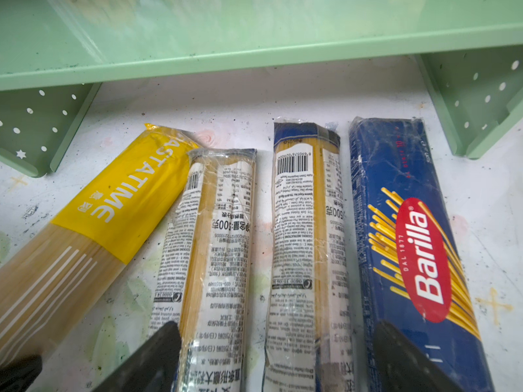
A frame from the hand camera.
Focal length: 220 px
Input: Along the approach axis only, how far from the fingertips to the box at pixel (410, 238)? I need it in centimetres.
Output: The box at pixel (410, 238): 7.4 cm.
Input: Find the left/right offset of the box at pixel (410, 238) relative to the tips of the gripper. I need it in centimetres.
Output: 10.2 cm right, approximately.
